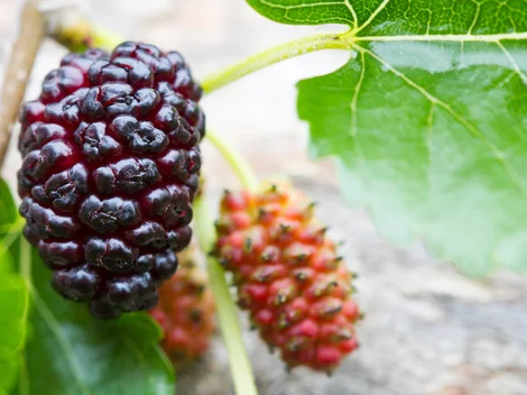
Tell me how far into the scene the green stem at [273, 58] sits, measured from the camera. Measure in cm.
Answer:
~10.4 centimeters
